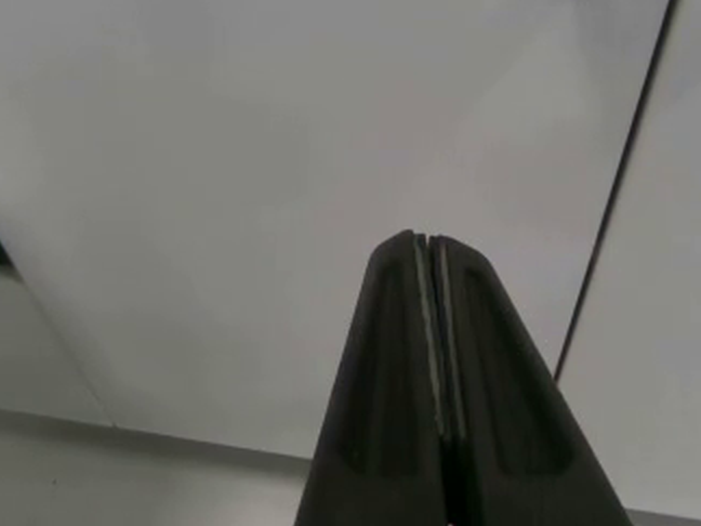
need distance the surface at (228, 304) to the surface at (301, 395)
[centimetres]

Looks like 11.7 centimeters.

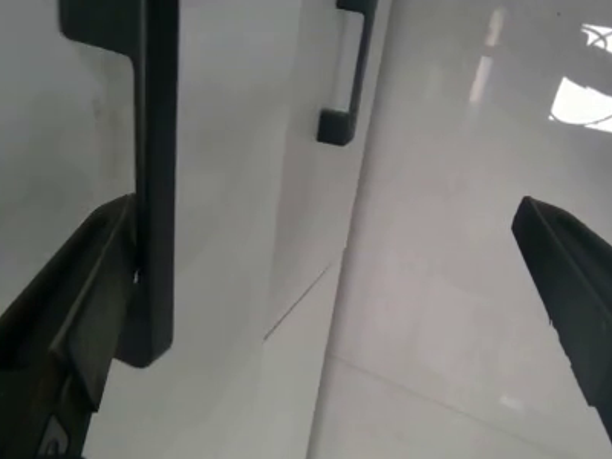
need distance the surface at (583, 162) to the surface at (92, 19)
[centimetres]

Looks like 44.7 centimeters.

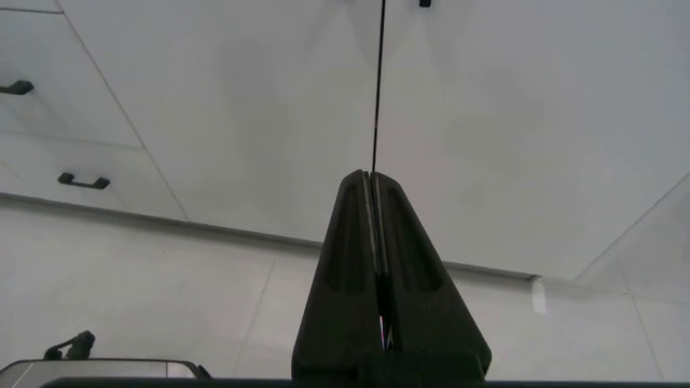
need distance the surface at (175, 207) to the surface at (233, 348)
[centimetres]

Looks like 30.4 centimeters.

